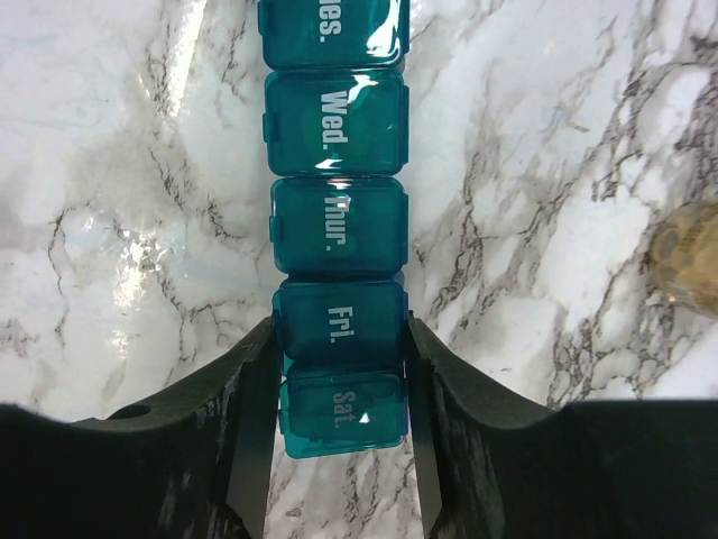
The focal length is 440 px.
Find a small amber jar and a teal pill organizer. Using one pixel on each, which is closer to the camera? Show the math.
Small amber jar: at (684, 249), depth ≈ 17.8 cm
Teal pill organizer: at (332, 122), depth ≈ 12.1 cm
Comparison: 12.1 < 17.8
Answer: teal pill organizer
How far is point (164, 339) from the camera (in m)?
0.182
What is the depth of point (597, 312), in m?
0.200
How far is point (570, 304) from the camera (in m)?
0.198
